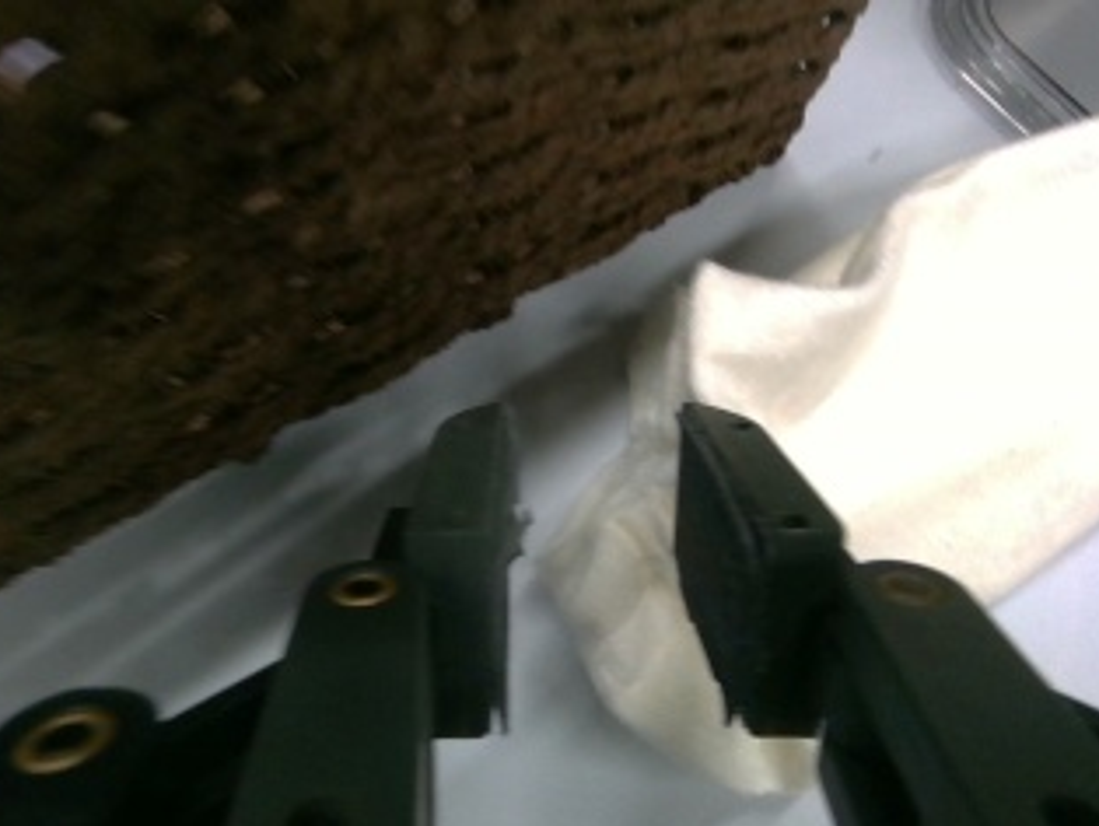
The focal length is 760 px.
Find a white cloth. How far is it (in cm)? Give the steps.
Position in the image: (1002, 358)
Opposite edges: (820, 259), (1063, 548)
Span in pixels = sqrt((1063 - 820)^2 + (548 - 259)^2) = 378 px
Actual span: about 7.3 cm
Distance from the camera = focal length * actual span / span in pixels = 760 * 7.3 / 378 = 14.7 cm
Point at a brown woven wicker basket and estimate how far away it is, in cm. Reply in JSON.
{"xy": [159, 211], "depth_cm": 7.9}
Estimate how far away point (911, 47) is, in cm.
19.2
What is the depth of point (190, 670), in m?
0.128
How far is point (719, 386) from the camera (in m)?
0.117
